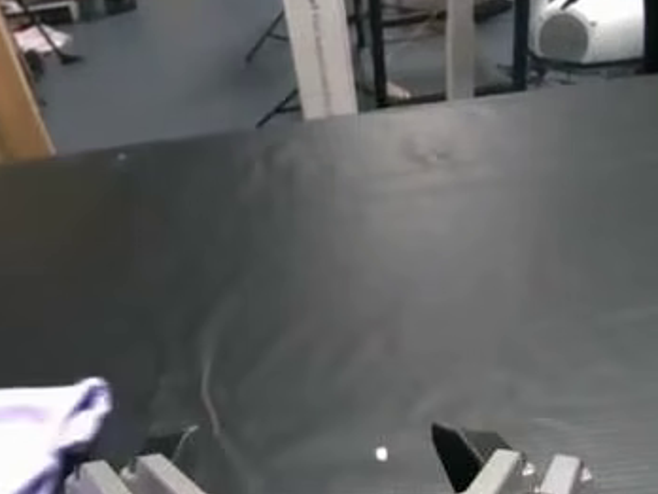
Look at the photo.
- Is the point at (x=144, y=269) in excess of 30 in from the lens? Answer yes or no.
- No.
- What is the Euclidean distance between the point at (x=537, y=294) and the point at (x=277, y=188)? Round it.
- Estimated: 9 in.
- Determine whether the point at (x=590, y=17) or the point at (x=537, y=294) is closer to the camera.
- The point at (x=537, y=294), it seems.
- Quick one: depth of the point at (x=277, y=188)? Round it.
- Close to 20 in.
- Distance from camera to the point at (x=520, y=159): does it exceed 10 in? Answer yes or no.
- Yes.
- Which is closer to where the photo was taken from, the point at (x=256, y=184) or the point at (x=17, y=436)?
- It's the point at (x=17, y=436).
